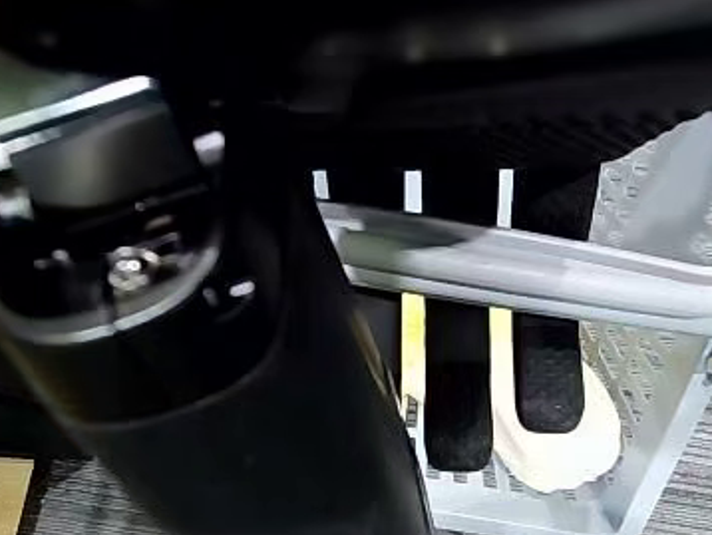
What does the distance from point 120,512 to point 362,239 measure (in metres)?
0.627

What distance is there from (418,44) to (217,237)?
0.023m

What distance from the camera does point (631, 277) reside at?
10.3 cm

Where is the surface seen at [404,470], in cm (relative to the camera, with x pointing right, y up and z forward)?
(0.7, -2.8, 7.9)

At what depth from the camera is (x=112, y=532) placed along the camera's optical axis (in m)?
0.615

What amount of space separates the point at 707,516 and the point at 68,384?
663 millimetres

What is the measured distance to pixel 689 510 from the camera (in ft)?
1.805

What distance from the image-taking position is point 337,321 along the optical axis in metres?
0.064

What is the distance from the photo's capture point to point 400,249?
102mm

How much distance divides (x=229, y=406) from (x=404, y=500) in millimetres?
35

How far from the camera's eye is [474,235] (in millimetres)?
101

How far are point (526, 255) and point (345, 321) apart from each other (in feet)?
0.150

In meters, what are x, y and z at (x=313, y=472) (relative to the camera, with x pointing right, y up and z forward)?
(-0.005, -0.023, 0.066)

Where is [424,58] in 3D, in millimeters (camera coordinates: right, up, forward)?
(6, 16, 51)

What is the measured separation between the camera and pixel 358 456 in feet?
0.228

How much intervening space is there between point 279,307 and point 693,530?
64.8 centimetres

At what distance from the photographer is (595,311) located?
0.105 m

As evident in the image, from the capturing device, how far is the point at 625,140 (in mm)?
72
